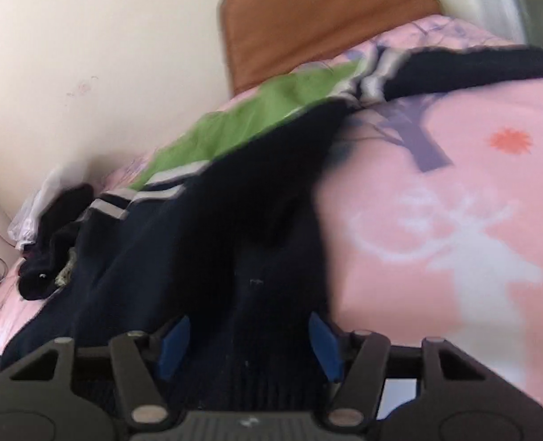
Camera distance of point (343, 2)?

Approximately 459 millimetres

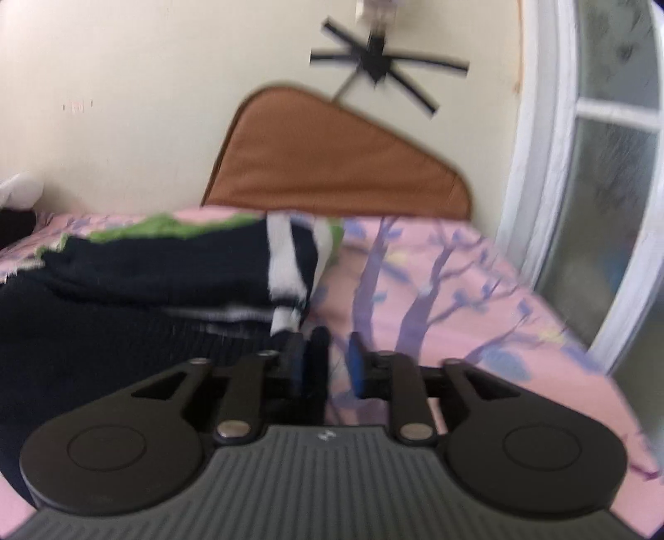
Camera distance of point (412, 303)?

Approximately 222 millimetres

